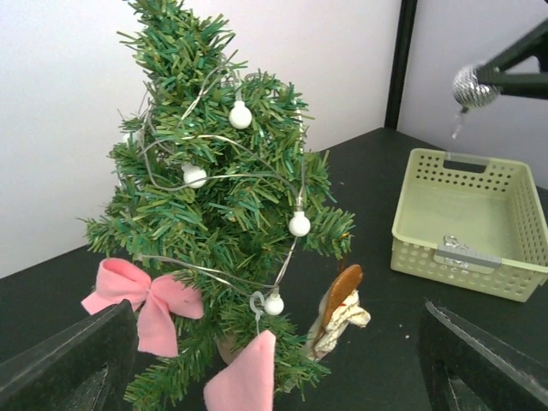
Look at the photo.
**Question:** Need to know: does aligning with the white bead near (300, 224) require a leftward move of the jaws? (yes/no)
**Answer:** no

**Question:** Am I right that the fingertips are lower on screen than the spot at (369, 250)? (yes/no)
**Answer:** yes

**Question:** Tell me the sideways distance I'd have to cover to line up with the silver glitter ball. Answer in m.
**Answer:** 0.197 metres to the right

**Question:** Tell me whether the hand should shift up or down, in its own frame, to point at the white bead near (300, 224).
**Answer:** down

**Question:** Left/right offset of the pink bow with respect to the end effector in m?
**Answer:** 0.133 metres to the left

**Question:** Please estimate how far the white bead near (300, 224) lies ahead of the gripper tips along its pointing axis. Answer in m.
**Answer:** 0.139 metres

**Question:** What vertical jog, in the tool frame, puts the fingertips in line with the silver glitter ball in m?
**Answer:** 0.029 metres up

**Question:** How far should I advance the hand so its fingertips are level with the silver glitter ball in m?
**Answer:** 0.286 metres

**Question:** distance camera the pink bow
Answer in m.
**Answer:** 0.284 metres

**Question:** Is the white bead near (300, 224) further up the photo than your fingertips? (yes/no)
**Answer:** yes

